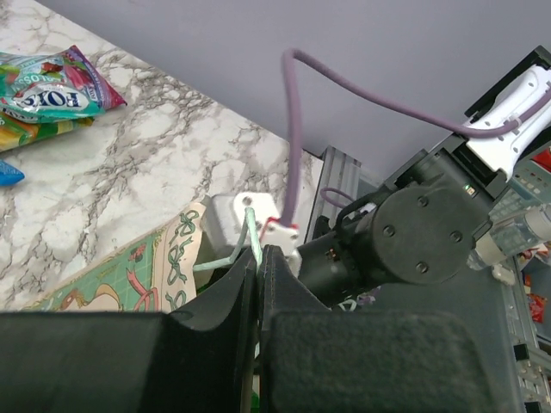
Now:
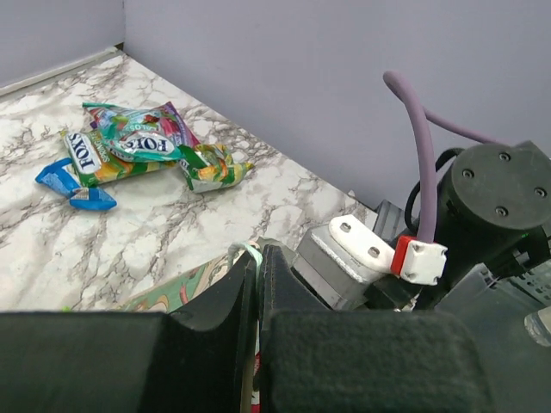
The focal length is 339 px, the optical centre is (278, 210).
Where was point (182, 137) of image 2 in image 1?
[96, 89]
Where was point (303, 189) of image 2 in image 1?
[244, 141]
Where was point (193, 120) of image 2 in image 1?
[108, 68]
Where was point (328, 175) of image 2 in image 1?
[269, 124]
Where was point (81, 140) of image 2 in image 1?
out of view
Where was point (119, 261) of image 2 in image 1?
[38, 243]
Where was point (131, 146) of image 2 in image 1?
[31, 104]
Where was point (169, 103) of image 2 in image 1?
[73, 48]
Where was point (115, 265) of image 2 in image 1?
[35, 249]
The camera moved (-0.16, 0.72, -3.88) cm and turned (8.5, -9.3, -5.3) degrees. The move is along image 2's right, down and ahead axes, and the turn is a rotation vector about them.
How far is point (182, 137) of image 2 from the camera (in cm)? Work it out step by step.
In image 1: (96, 89)
Lens distortion: small
With the camera's turn undone = (96, 89) rotated by (-8.5, 9.3, 5.3) degrees = (176, 137)
Parallax in x = 176 − 182 = -6 px, too small to triangulate
Depth by eye ≈ 64.5 cm
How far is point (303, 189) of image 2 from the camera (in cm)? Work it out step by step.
In image 1: (244, 141)
Lens distortion: small
With the camera's turn undone = (244, 141) rotated by (-8.5, 9.3, 5.3) degrees = (303, 192)
Parallax in y = 192 − 189 = 3 px, too small to triangulate
Depth by eye ≈ 73.2 cm
